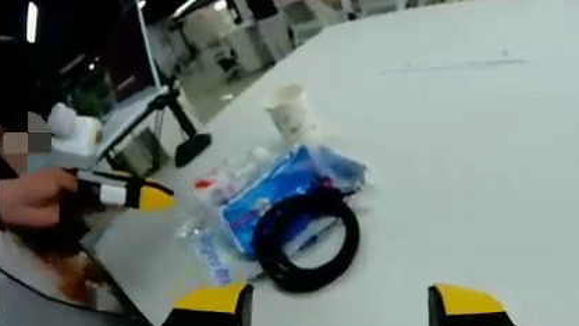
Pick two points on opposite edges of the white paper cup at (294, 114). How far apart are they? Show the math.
Physical span ≈ 5.8 cm
Edges: (274, 123), (311, 107)
Apparent span = √((311 − 274)² + (123 − 107)²) = 40 px
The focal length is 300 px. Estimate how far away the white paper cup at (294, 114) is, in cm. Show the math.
Depth = focal length × physical span ÷ apparent span = 300 × 5.8 ÷ 40 = 43.5 cm
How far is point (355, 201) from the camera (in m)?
0.316
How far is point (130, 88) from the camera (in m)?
0.654
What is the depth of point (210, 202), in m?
0.352
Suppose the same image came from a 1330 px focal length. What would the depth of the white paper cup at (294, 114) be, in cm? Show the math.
Depth = focal length × physical span ÷ apparent span = 1330 × 5.8 ÷ 40 = 192.8 cm
